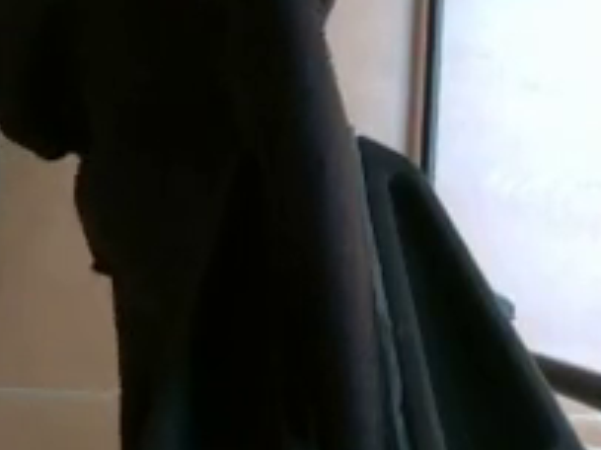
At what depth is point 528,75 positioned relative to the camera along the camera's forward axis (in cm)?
120.5

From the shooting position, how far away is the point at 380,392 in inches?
3.59

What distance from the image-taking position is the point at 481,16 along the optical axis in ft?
3.904

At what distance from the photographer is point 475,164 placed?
47.09 inches

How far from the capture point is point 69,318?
1.113 metres

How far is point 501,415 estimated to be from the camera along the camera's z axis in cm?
9.6

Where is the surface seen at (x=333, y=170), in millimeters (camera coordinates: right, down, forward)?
(3, -6, 97)

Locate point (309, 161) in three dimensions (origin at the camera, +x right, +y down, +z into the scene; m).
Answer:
(0.001, -0.006, 0.097)

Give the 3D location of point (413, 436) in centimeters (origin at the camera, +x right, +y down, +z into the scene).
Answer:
(1.1, 2.0, 9.1)

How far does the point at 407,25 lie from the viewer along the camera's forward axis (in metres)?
1.172

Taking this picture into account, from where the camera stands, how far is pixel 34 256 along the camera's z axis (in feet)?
3.615

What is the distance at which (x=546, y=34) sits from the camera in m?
1.207
